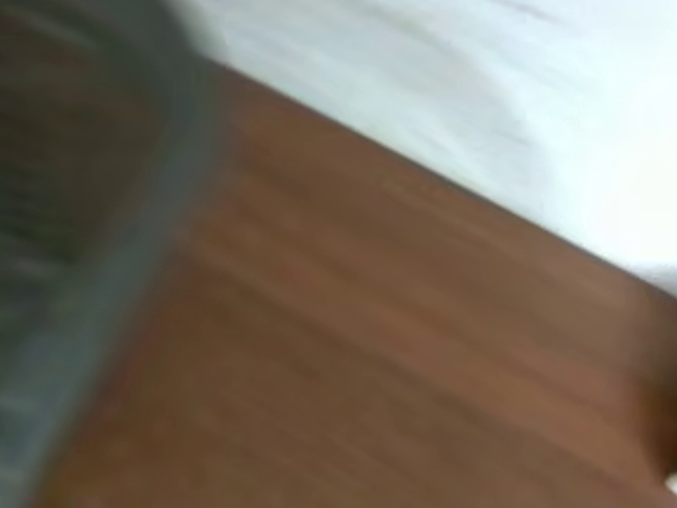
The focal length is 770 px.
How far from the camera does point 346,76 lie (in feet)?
1.853

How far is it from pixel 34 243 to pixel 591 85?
13.78 inches

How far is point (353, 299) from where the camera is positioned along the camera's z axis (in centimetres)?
55.4

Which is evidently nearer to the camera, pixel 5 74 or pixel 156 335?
pixel 5 74

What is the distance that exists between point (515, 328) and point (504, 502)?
12.6 cm

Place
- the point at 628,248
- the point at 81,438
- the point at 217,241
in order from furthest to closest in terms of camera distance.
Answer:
the point at 628,248 → the point at 217,241 → the point at 81,438

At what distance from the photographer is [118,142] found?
0.319m

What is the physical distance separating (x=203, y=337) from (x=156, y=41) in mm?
292

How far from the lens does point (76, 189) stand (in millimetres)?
379

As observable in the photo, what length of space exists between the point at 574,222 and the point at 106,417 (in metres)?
0.367

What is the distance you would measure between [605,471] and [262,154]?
1.094 ft

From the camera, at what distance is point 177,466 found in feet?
1.569

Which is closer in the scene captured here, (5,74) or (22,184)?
(5,74)

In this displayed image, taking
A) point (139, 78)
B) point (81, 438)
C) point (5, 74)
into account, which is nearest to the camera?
point (139, 78)

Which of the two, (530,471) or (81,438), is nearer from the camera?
(81,438)

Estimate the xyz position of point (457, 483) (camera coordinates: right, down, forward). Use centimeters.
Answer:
(7.8, 15.5, 51.9)

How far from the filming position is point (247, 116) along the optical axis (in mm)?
593

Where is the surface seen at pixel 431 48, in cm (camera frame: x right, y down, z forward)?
(5.6, -12.9, 50.9)

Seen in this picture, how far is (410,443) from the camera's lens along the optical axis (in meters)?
0.522

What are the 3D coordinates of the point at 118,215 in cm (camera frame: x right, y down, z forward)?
(-7.1, -1.3, 24.0)

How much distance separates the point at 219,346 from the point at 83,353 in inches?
12.00

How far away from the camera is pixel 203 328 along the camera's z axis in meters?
0.519

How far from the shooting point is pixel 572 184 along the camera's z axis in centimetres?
56.3
